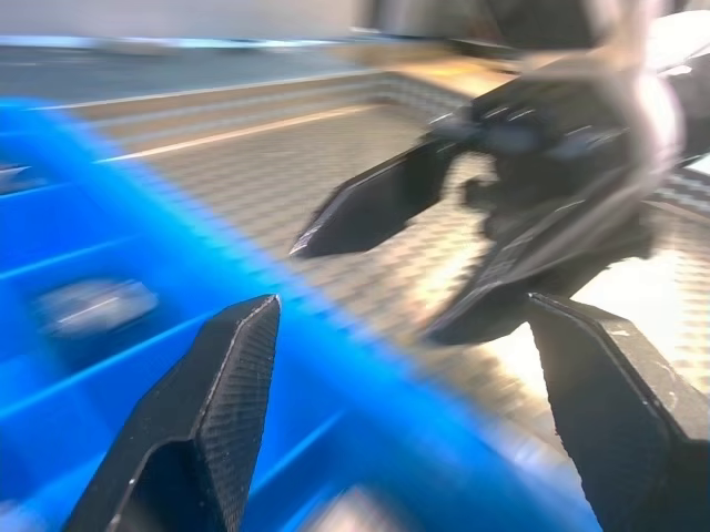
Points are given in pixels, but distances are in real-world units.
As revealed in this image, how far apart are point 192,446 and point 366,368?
0.065 meters

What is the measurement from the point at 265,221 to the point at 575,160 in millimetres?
199

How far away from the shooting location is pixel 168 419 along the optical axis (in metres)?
0.062

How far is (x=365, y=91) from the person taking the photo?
0.549 metres

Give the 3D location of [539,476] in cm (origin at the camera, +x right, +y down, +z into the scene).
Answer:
(4.3, 4.8, 10.1)

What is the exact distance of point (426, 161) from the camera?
6.77 inches

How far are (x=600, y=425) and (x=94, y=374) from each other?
12.6 centimetres

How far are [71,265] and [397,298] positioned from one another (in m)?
0.149

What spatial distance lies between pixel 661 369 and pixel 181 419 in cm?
7.5

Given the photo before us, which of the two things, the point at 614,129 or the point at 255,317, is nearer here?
the point at 255,317

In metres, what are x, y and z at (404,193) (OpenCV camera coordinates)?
(0.019, -0.030, 0.171)

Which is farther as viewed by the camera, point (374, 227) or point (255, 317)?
point (374, 227)

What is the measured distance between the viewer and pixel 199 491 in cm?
6.3

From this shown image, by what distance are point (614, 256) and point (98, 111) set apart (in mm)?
340

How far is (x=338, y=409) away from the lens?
0.120 m

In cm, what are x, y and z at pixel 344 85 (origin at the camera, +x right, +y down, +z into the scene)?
(-1.4, -21.8, 51.3)

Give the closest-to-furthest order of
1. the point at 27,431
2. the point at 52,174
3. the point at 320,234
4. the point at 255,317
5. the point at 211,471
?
the point at 211,471
the point at 255,317
the point at 27,431
the point at 320,234
the point at 52,174

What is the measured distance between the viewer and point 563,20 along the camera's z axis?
13.1 centimetres

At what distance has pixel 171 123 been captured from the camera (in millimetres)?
363

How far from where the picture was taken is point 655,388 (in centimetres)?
6.6

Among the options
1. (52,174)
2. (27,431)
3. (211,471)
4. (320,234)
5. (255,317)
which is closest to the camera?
(211,471)

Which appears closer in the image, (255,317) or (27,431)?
(255,317)

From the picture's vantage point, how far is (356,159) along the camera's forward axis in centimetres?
40.2
